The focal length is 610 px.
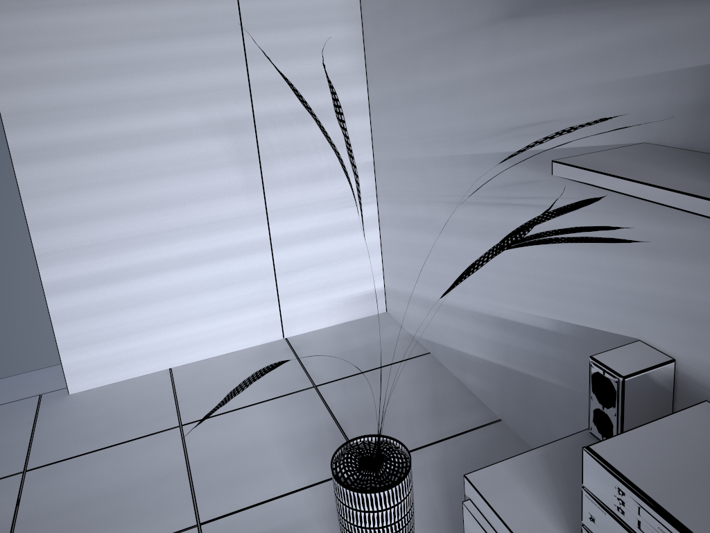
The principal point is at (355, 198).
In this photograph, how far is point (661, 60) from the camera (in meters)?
1.42

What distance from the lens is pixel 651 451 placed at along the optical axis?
1169 mm

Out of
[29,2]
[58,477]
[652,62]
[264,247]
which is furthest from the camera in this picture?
[264,247]

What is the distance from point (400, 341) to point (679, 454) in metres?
2.03

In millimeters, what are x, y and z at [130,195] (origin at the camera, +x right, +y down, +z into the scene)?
(-1043, -14, 2832)

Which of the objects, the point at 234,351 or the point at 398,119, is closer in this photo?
the point at 398,119

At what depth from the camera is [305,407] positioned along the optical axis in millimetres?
2652

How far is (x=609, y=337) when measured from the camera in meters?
1.76

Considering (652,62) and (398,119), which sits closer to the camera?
(652,62)

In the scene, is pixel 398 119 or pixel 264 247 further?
pixel 264 247

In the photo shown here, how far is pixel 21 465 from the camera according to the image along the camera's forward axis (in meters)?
2.45

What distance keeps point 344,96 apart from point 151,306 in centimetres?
141

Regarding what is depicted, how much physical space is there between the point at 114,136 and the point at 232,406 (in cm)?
132

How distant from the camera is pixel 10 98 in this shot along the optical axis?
257 centimetres

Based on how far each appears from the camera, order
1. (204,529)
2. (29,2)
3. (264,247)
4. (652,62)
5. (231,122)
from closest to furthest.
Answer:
(652,62) → (204,529) → (29,2) → (231,122) → (264,247)

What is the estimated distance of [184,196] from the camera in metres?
2.92

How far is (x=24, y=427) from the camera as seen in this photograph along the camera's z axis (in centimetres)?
270

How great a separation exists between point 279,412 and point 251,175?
1.12 metres

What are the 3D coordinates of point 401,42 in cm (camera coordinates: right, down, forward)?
(20, -68, 269)

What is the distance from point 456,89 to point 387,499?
4.71 feet

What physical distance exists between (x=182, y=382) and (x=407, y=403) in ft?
3.64

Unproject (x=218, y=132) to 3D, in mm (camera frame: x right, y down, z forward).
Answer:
(-653, -313, 2915)

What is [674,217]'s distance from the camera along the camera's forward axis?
147 cm
